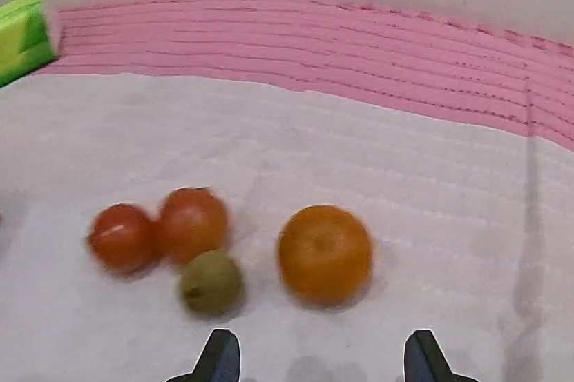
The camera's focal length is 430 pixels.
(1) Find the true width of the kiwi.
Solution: Approximately 1.0 inches.
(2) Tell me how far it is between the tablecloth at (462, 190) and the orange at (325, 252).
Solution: Approximately 3.5 inches.
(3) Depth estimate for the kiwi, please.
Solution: Approximately 6.2 inches.
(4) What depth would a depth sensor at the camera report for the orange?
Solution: Approximately 6.1 inches.
